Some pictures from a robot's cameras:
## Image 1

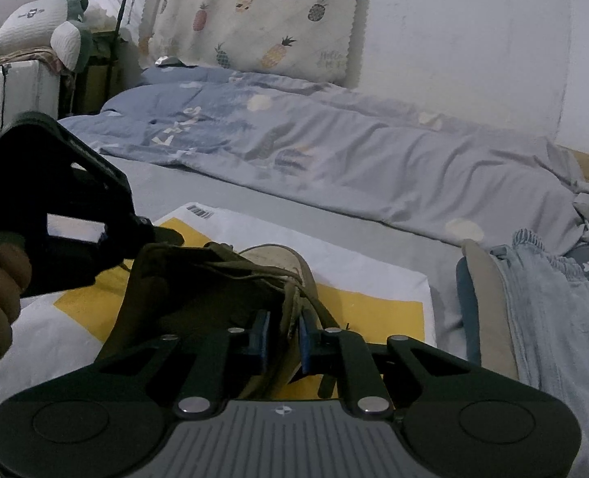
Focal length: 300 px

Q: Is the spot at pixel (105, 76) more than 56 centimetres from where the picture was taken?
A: Yes.
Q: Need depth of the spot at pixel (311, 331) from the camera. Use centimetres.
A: 10.0 centimetres.
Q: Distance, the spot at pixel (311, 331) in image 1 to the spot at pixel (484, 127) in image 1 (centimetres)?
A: 119.8 centimetres.
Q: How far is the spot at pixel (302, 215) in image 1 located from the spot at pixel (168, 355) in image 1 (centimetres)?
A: 47.3 centimetres.
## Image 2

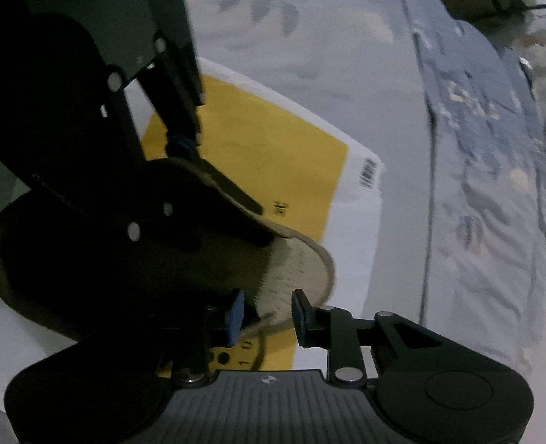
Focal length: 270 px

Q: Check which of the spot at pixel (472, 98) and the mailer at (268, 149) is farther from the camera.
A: The spot at pixel (472, 98).
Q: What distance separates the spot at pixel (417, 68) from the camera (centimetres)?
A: 45.0 centimetres.
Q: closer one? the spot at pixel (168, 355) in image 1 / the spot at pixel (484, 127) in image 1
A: The spot at pixel (168, 355) in image 1.
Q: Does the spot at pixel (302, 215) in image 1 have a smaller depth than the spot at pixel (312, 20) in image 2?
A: No.
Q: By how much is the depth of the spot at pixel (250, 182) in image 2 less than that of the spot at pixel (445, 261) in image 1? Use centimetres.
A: 25.6 centimetres.
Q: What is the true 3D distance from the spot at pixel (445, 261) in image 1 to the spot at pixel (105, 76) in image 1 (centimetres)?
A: 167.8 centimetres.
